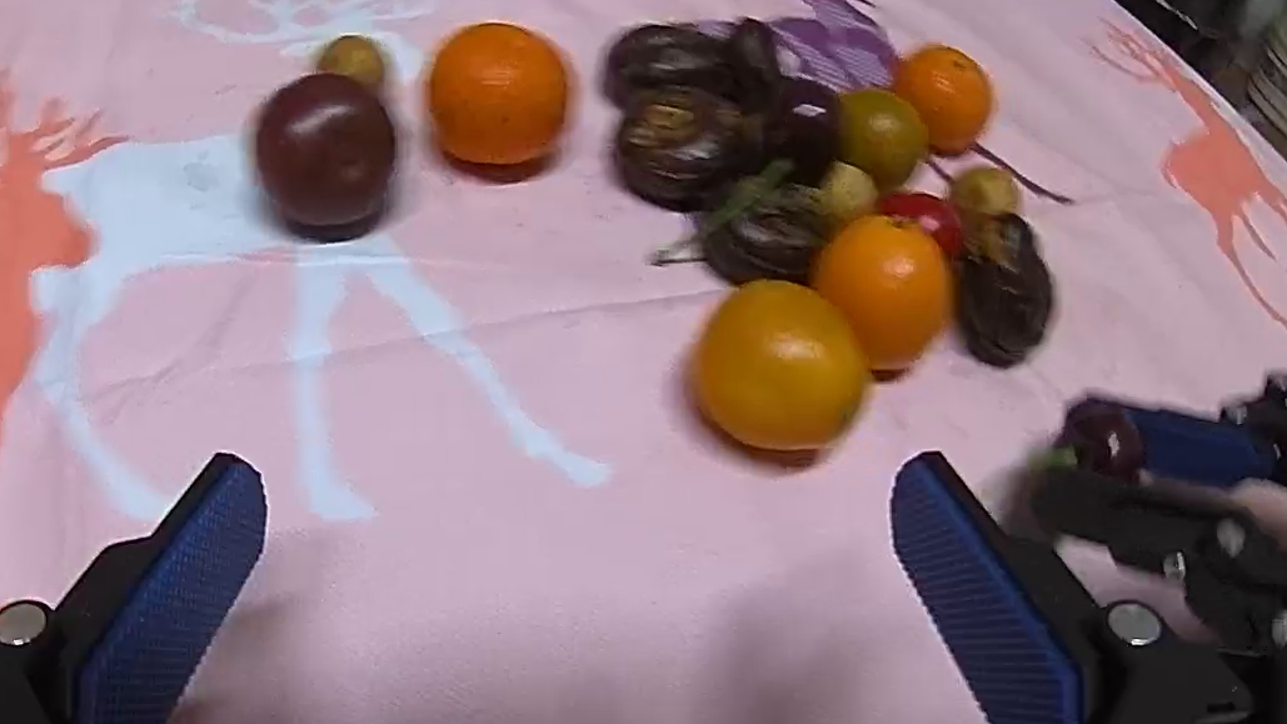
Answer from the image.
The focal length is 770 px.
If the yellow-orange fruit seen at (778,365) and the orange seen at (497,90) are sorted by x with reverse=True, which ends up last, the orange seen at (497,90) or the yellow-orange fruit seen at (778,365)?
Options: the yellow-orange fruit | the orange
the orange
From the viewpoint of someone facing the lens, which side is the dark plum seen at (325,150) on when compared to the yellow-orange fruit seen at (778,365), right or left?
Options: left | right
right
